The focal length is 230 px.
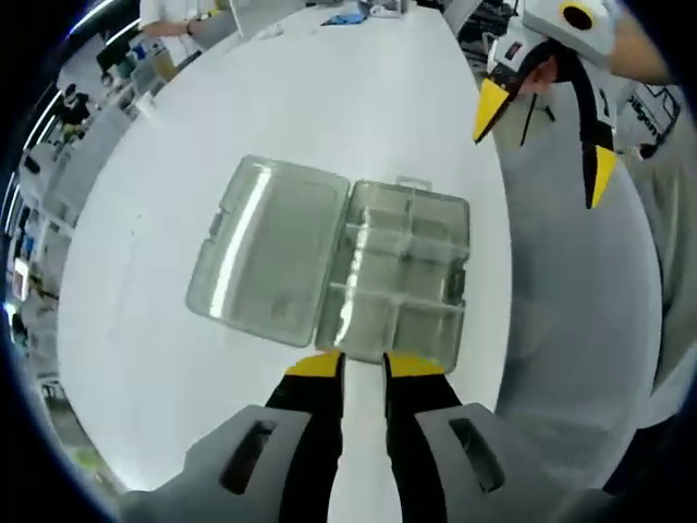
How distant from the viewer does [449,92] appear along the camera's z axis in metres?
0.348

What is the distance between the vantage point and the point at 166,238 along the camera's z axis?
0.874 feet

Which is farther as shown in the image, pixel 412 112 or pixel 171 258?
pixel 412 112

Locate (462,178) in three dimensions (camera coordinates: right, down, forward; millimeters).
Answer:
(139, -102, 275)

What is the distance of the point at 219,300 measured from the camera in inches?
6.84

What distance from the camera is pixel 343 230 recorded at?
0.204 metres

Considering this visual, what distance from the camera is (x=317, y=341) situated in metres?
0.174

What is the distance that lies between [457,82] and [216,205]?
52.4 cm

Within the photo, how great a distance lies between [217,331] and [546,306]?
1.268ft

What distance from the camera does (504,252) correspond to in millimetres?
240

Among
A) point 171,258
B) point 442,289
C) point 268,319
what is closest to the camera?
point 268,319

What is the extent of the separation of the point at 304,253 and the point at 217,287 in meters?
0.087

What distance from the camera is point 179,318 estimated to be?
0.740ft

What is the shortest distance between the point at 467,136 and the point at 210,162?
42.2 cm

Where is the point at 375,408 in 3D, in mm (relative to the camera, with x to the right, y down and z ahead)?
(17, 152, 192)

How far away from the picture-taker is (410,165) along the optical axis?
0.284 meters

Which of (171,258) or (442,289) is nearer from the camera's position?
(442,289)
